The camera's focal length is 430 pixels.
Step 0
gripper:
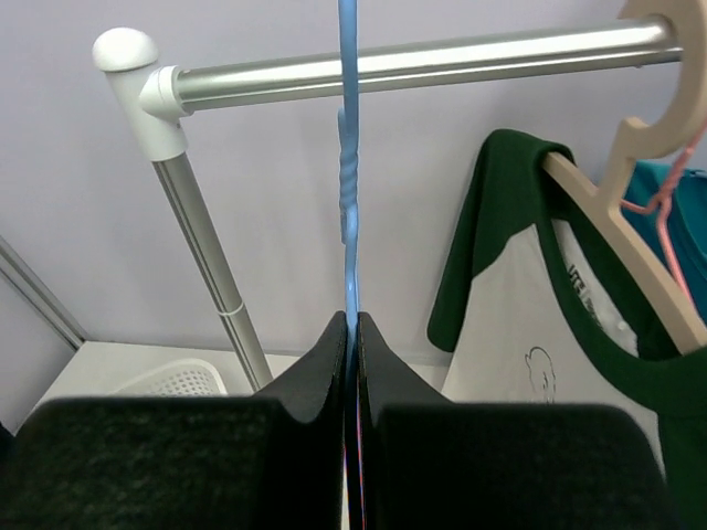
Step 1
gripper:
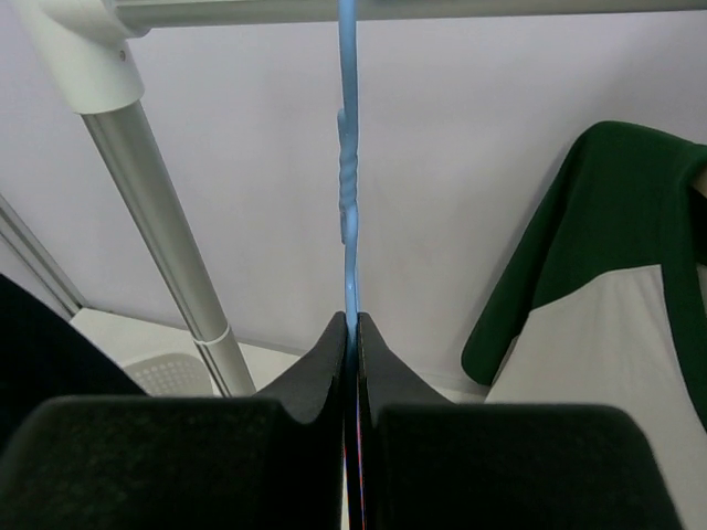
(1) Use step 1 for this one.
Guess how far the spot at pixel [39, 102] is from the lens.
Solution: Its depth is about 482 millimeters.
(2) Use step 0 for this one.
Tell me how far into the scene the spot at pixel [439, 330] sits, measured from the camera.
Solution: It's about 591 millimeters away.
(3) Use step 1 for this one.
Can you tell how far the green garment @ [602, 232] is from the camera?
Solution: Depth: 292 millimeters.
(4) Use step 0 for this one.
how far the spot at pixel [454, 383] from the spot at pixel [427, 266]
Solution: I get 165 millimeters.
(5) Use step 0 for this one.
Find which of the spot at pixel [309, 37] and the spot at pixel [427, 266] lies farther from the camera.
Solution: The spot at pixel [427, 266], it's more distant.
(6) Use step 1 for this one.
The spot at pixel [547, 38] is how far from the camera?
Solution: The spot at pixel [547, 38] sits about 304 millimeters away.
